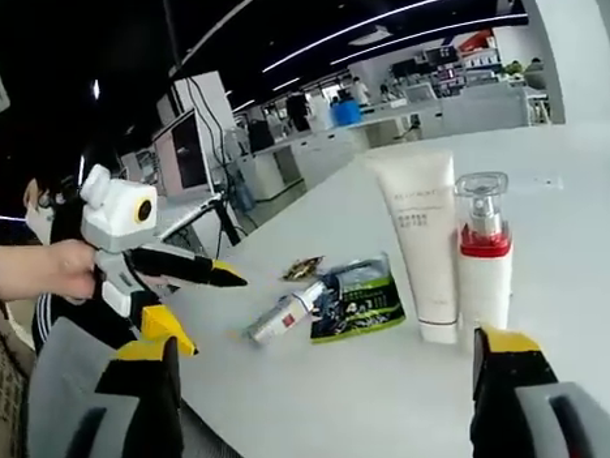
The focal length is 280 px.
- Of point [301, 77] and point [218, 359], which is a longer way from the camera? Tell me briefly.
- Point [301, 77], it's more distant.
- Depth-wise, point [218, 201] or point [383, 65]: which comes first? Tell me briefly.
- Point [218, 201], I think.
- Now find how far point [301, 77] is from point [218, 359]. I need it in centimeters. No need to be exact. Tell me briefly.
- 573 centimeters or so.
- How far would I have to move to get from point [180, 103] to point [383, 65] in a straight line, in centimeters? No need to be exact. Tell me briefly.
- Just about 512 centimeters.
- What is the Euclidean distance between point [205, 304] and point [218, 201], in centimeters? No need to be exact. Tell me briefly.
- It's about 28 centimeters.
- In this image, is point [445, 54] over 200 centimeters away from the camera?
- yes
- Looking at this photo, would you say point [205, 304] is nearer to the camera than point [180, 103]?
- yes
